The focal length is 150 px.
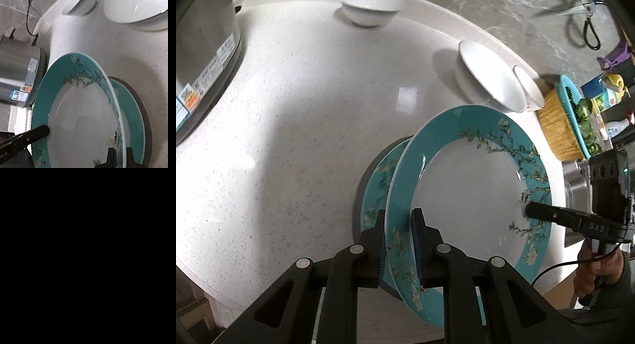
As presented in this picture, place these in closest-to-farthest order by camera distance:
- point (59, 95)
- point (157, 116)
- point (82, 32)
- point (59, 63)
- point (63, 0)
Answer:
1. point (157, 116)
2. point (59, 63)
3. point (59, 95)
4. point (82, 32)
5. point (63, 0)

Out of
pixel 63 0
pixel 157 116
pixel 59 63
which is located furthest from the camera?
pixel 63 0

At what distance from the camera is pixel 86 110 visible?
0.19 metres

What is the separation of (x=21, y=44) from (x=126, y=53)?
1.294ft

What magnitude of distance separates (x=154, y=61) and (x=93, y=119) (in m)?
0.12

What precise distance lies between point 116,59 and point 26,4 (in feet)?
1.95

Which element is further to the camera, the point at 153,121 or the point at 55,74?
the point at 55,74

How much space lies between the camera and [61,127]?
0.23 metres

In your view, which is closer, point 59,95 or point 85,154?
point 85,154

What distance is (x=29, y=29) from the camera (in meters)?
0.71

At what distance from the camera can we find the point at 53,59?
504 mm

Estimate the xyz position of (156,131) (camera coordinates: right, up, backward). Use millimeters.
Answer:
(91, -58, -164)

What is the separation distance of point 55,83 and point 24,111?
0.39m

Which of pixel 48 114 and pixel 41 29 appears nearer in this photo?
pixel 48 114

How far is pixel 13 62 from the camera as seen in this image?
44.7 cm

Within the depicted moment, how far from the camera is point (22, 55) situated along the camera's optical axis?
18.48 inches

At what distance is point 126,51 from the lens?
251 millimetres

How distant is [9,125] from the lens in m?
0.68

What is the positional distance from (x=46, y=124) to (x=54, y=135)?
0.092 ft

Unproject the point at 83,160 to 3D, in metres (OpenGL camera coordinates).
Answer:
(-0.004, -0.099, -0.178)

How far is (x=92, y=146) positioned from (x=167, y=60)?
155 millimetres

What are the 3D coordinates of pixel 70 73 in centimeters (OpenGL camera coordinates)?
(-1.9, 1.5, -20.6)

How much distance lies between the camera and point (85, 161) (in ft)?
0.57
